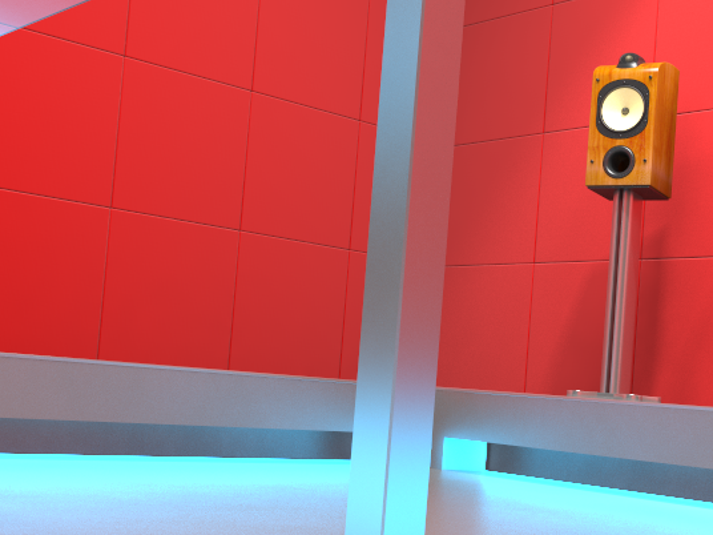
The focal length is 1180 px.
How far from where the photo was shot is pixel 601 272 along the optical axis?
13.8 feet

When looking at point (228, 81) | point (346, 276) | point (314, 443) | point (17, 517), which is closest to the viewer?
point (17, 517)

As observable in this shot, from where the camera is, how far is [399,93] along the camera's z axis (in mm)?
508

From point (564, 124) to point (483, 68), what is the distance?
0.54m

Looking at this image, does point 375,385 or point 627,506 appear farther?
point 627,506

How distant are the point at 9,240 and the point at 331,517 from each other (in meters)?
1.94

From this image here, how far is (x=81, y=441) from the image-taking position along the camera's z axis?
10.4 ft

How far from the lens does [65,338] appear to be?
379cm

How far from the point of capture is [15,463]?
275 centimetres

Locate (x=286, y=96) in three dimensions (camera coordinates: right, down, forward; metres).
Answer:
(-0.25, -0.62, 4.36)

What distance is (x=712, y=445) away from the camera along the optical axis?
2.86m

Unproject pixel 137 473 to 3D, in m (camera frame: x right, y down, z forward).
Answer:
(-0.50, 0.47, 2.73)

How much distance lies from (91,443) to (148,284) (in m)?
0.90

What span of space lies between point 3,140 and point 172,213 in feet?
2.01

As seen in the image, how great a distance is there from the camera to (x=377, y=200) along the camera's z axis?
51 cm

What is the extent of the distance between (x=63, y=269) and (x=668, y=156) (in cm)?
192

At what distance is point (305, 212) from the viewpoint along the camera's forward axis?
4401 millimetres

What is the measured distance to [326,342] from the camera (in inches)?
175

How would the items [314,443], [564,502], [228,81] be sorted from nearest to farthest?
[564,502]
[314,443]
[228,81]

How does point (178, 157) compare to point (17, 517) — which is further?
point (178, 157)

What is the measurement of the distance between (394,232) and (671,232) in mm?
3648

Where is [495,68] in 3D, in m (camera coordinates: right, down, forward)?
(0.56, -0.80, 4.75)
